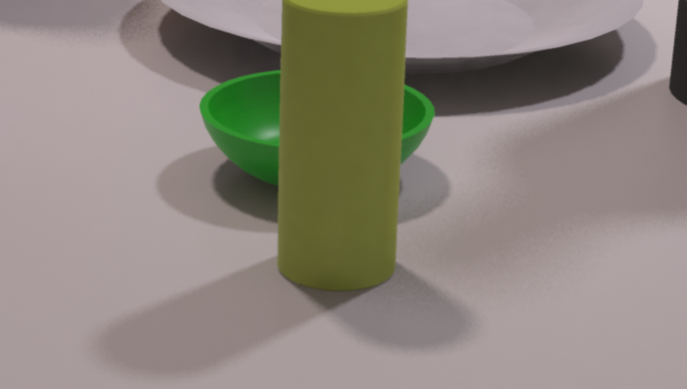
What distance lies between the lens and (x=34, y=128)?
0.644 metres

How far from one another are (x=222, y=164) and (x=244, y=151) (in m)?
0.042

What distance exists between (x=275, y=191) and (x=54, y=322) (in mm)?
117

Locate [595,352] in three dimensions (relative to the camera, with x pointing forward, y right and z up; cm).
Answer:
(49.5, 7.1, -4.4)

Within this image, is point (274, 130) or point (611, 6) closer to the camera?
point (274, 130)

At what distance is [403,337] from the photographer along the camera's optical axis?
49.9cm

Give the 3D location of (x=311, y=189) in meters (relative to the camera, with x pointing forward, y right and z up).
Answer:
(0.514, -0.009, 0.002)

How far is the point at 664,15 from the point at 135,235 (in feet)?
1.105

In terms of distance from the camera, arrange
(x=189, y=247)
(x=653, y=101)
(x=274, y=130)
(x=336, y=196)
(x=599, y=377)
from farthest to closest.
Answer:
(x=653, y=101) → (x=274, y=130) → (x=189, y=247) → (x=336, y=196) → (x=599, y=377)

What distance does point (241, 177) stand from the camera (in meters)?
0.606

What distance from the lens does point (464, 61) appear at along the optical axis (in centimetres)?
69.9

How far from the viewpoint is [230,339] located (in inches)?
19.47

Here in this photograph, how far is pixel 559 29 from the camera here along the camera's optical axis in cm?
74.7

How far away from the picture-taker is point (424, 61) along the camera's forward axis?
26.82 inches

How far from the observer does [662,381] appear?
480 millimetres

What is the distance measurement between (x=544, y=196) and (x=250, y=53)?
181mm

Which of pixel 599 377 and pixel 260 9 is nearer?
pixel 599 377
